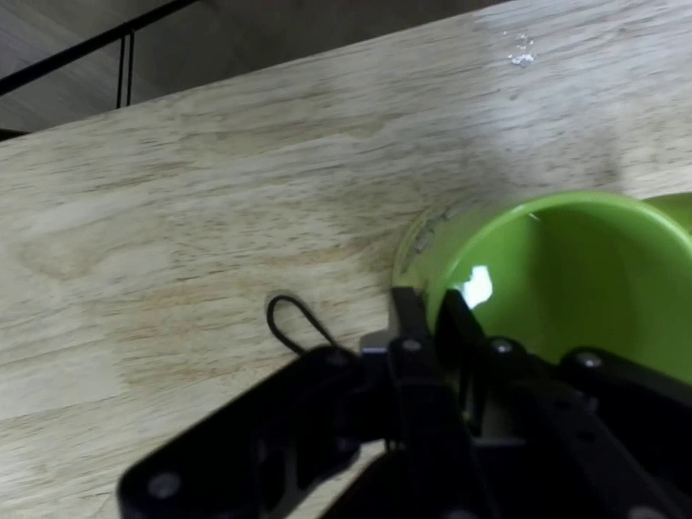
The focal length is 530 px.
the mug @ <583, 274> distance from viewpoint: 217 millimetres
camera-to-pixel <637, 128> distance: 236 millimetres
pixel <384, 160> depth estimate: 246 millimetres
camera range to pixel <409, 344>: 129 millimetres
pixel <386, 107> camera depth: 242 millimetres
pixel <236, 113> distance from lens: 247 millimetres
